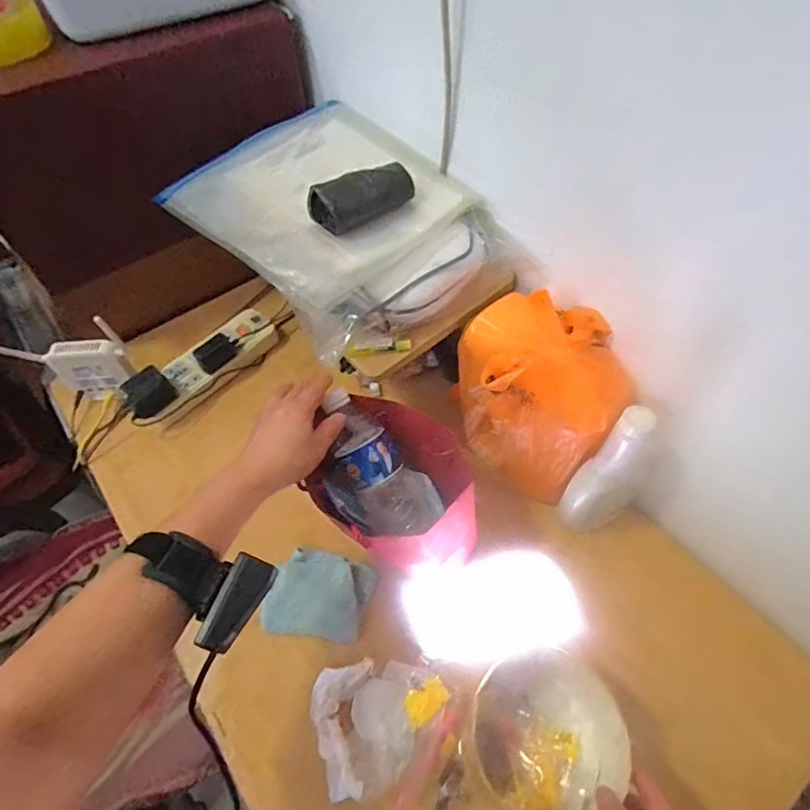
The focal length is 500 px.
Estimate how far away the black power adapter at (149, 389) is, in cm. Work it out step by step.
Opposite edges: (129, 409), (168, 379)
Physical span ≈ 7.0 cm
Span in the image = √((168 − 129)² + (409 − 379)²) = 49 px
Depth = focal length × physical span / span in the image = 500 × 7.0 / 49 = 71.4 cm
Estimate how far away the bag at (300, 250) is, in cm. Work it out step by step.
Opposite edges: (209, 162), (380, 324)
Physical span ≈ 28.6 cm
Span in the image = √((380 − 209)² + (324 − 162)²) = 236 px
Depth = focal length × physical span / span in the image = 500 × 28.6 / 236 = 60.6 cm
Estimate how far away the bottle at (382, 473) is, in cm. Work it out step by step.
Opposite edges: (323, 400), (433, 525)
Physical span ≈ 18.9 cm
Span in the image = √((433 − 323)² + (525 − 400)²) = 167 px
Depth = focal length × physical span / span in the image = 500 × 18.9 / 167 = 56.6 cm
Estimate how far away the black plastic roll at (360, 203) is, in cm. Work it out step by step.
Opposite edges: (309, 216), (413, 179)
Physical span ≈ 11.8 cm
Span in the image = √((413 − 309)² + (216 − 179)²) = 110 px
Depth = focal length × physical span / span in the image = 500 × 11.8 / 110 = 53.6 cm
